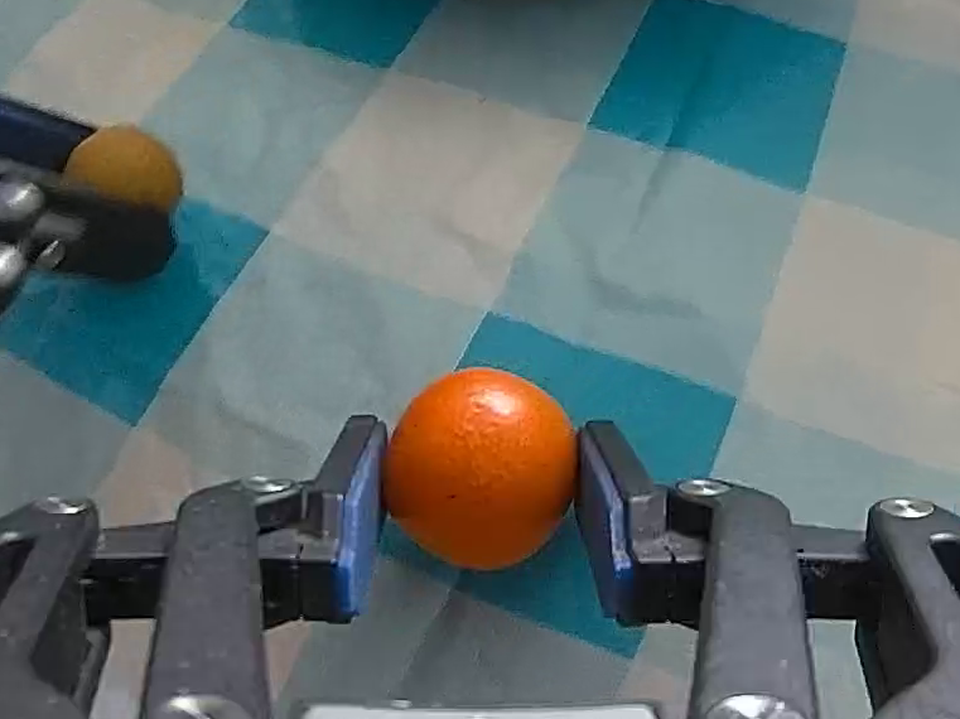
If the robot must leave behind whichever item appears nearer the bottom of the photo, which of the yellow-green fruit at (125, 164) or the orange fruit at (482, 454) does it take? the yellow-green fruit
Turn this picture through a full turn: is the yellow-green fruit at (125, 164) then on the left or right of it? left
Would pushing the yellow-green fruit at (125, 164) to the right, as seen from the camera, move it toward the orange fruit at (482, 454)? yes
